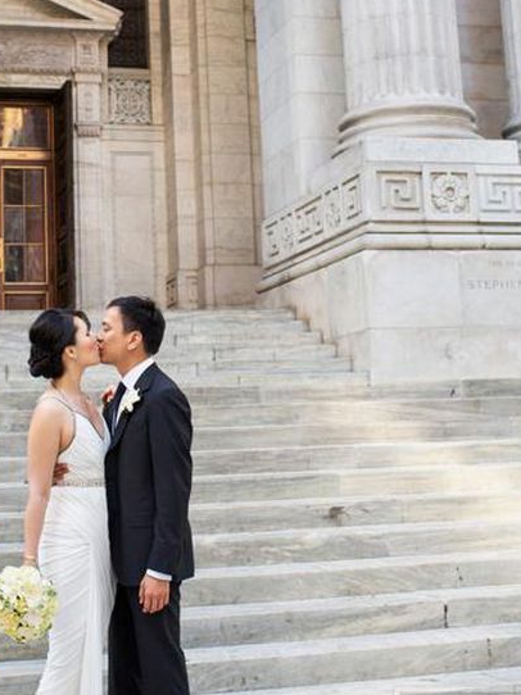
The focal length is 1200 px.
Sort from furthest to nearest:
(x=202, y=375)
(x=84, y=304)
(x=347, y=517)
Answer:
(x=84, y=304)
(x=202, y=375)
(x=347, y=517)

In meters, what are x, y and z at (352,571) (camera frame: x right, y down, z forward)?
(0.52, 1.27, 6.96)

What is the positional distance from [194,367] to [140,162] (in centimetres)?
855

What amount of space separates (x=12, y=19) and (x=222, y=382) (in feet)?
31.7

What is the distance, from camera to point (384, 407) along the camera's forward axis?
983cm

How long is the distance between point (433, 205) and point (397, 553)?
16.5 feet

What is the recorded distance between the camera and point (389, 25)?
12.6m

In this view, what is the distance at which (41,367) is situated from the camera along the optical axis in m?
4.49

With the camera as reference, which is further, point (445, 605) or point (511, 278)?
point (511, 278)

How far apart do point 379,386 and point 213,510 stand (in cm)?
359

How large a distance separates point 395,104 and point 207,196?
6277mm

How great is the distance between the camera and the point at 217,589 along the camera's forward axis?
6.70 meters

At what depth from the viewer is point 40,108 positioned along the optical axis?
18687 millimetres

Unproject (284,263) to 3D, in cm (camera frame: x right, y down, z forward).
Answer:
(27, -97, 1388)

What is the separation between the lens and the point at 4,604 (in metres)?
4.05

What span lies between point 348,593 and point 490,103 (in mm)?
9072

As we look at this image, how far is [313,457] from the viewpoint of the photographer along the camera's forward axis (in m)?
8.64

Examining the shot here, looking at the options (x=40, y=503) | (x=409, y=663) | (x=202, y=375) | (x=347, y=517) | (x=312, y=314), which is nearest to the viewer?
(x=40, y=503)

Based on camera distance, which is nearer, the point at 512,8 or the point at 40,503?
the point at 40,503

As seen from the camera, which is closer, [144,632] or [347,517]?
[144,632]

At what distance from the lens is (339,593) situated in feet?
22.8

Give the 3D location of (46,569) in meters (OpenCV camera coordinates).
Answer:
(-0.77, 0.80, 4.33)

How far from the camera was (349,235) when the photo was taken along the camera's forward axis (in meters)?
12.0
